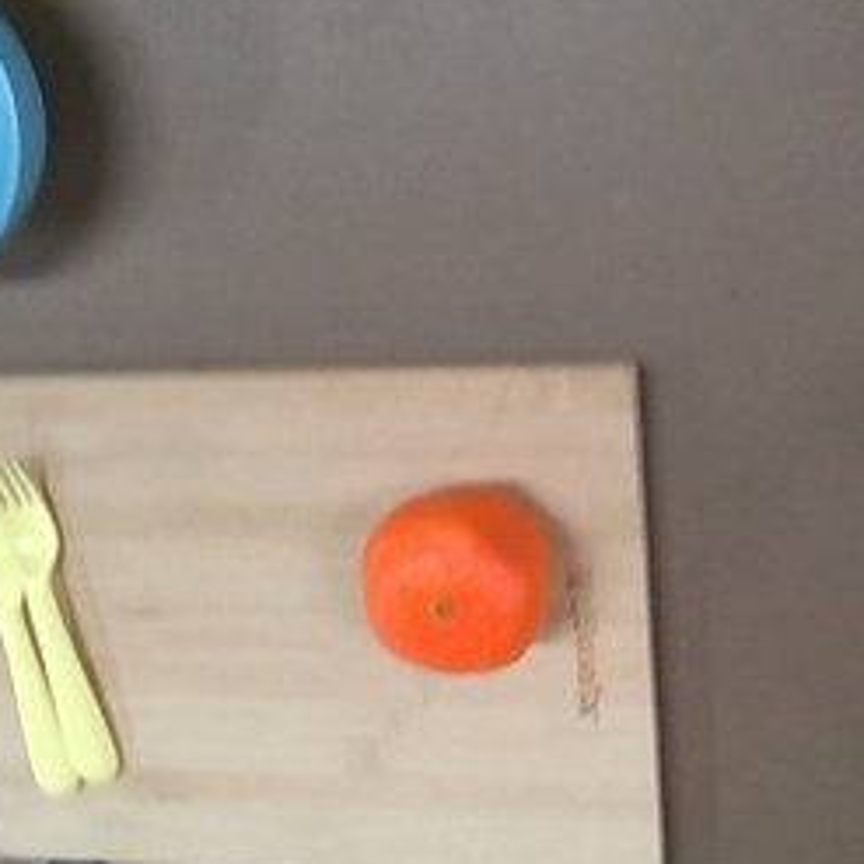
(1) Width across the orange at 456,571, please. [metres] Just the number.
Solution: 0.07
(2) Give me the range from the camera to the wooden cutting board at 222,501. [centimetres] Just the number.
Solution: 58
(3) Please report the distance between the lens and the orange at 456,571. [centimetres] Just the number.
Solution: 51
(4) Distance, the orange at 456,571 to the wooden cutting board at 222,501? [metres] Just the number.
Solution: 0.13
